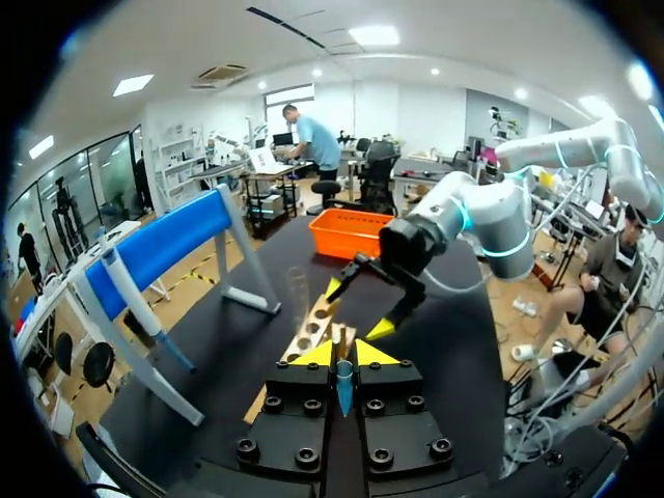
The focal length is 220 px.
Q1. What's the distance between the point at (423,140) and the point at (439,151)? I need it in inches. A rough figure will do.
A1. I get 17 inches.

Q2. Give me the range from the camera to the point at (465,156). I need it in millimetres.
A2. Roughly 3757 millimetres from the viewpoint.

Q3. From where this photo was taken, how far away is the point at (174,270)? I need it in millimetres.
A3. Maybe 1866 millimetres.

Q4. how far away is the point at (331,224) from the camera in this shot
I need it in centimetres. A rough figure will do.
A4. It's about 72 centimetres away.

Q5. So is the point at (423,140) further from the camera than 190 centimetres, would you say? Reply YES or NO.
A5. YES

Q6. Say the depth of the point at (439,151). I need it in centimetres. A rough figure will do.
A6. I'd estimate 427 centimetres.

